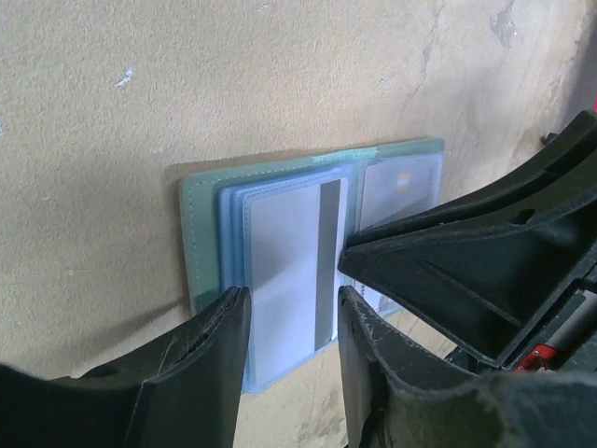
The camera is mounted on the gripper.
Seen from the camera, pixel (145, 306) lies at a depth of 0.144 m.
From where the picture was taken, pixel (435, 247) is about 0.164 m away.
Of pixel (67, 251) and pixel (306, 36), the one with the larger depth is pixel (306, 36).
